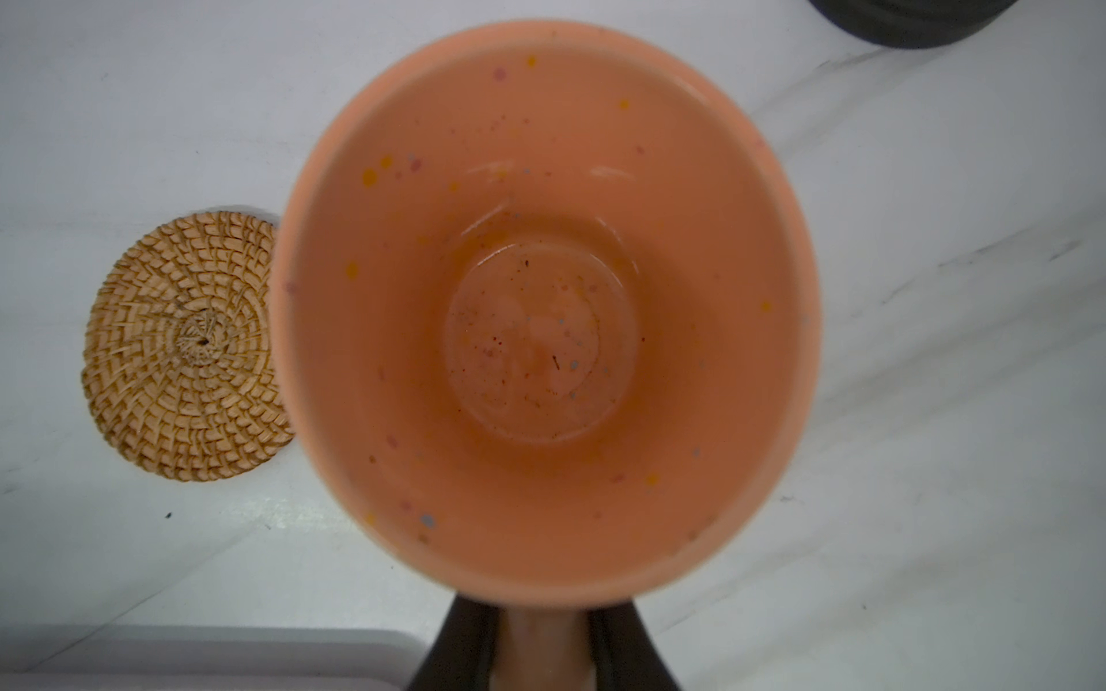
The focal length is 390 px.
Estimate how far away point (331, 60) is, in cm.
18.1
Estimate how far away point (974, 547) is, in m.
0.155
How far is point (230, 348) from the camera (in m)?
0.164
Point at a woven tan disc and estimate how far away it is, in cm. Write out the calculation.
Pixel: (182, 394)
Opposite edges: (170, 223), (194, 479)
Apparent size = √((194 - 170)² + (479 - 223)²) = 257 px
Physical size ≈ 10.4 cm
Depth = focal length × physical size / apparent size = 390 × 10.4 / 257 = 15.8 cm
